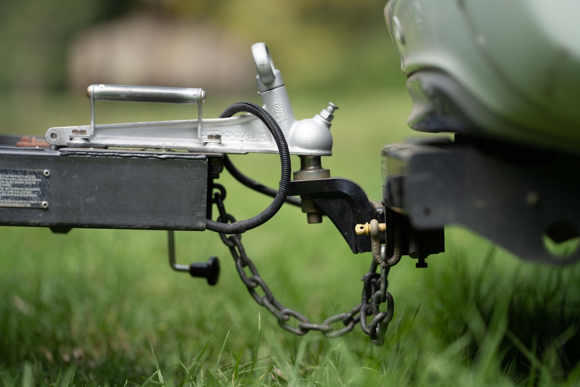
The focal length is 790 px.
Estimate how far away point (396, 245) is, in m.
1.05
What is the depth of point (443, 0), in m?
0.86
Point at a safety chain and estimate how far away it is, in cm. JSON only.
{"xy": [304, 322], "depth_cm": 113.3}
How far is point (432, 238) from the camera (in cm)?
105.8
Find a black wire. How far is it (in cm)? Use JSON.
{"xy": [283, 176], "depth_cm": 102.1}
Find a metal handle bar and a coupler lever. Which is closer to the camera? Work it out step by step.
Metal handle bar: at (143, 97), depth ≈ 103.5 cm
Coupler lever: at (194, 266), depth ≈ 122.7 cm
Compare the depths: 103.5 < 122.7
Closer to the camera: metal handle bar
